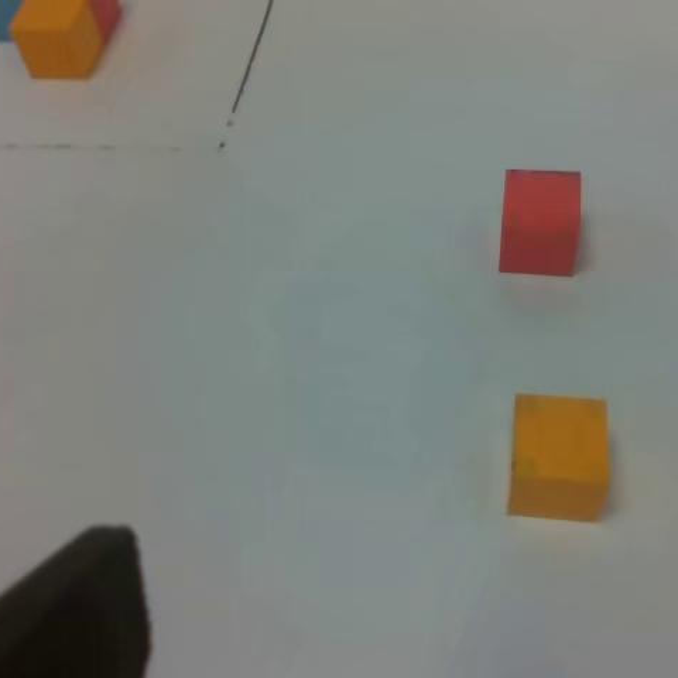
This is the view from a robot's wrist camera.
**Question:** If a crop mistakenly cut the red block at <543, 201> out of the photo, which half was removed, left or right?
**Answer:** right

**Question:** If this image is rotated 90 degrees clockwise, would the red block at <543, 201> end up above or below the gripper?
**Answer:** below

